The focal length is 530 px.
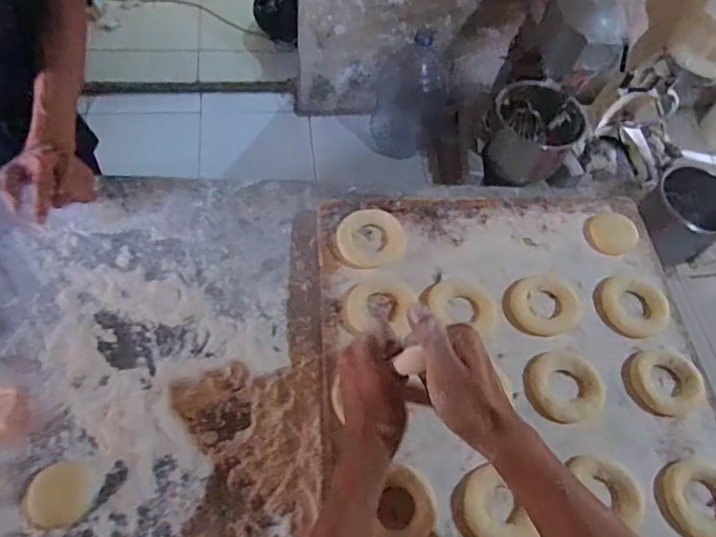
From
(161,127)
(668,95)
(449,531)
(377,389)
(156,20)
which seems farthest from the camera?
(156,20)

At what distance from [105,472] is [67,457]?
0.040 m

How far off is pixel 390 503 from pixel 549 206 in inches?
16.43

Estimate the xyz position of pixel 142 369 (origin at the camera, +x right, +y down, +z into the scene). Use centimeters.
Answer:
(-23.4, 10.9, 58.0)

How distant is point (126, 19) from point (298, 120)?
31.92 inches

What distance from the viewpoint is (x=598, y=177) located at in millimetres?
1806

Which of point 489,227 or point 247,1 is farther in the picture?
point 247,1

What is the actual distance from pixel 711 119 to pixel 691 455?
208.8 cm

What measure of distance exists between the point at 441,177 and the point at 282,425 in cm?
147.9

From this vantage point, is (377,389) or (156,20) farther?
(156,20)

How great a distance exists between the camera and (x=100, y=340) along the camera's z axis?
589mm

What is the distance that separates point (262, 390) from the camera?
0.582 meters

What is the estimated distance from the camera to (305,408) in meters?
0.578

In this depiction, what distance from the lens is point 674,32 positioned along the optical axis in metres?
1.519

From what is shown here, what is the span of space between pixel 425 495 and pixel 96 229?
48.5 centimetres

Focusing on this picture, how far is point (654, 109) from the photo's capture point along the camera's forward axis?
5.819ft

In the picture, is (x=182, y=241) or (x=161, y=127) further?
(x=161, y=127)

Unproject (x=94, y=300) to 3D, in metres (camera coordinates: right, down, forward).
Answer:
(-0.303, 0.036, 0.613)

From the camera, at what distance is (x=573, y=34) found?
1.355m

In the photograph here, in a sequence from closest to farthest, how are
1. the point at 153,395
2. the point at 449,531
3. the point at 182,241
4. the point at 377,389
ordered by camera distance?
1. the point at 377,389
2. the point at 449,531
3. the point at 153,395
4. the point at 182,241

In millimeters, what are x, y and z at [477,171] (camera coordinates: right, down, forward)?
(381, -309, 1695)

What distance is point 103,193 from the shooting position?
26.65 inches

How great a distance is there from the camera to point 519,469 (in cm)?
39.8
